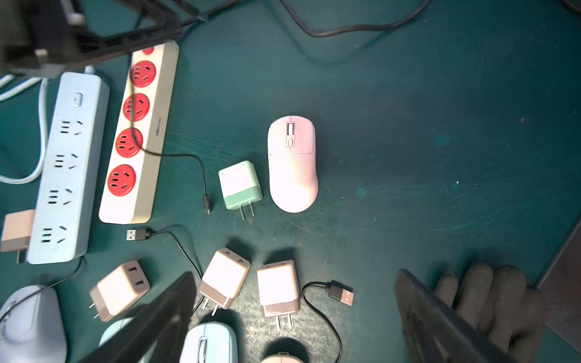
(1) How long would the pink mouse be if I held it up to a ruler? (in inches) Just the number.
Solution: 4.4
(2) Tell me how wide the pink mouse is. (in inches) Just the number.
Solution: 2.2
